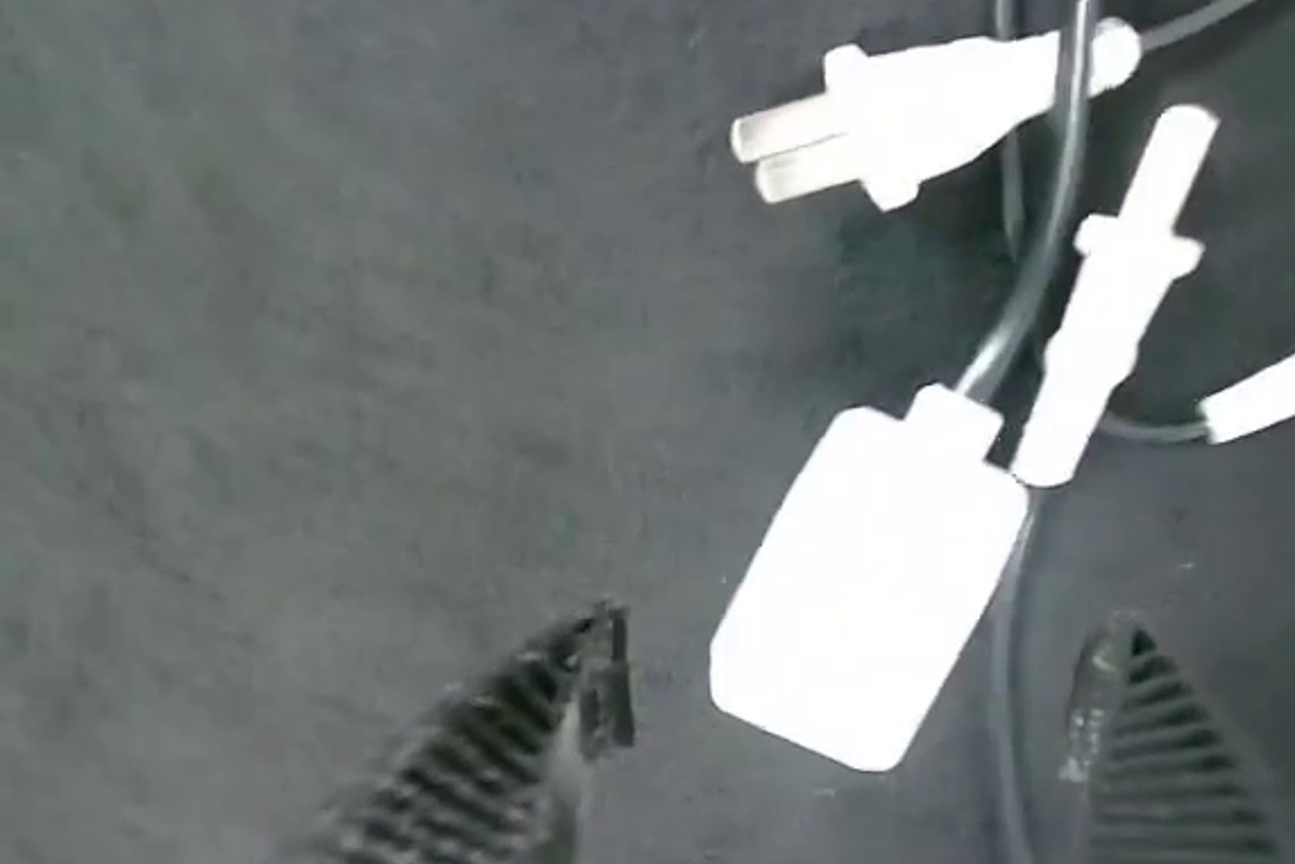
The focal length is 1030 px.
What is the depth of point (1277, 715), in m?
0.17
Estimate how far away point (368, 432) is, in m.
0.16
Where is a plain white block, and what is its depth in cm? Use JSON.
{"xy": [862, 583], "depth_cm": 14.8}
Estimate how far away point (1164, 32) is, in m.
0.14
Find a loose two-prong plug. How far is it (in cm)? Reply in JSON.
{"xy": [908, 114], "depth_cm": 13.3}
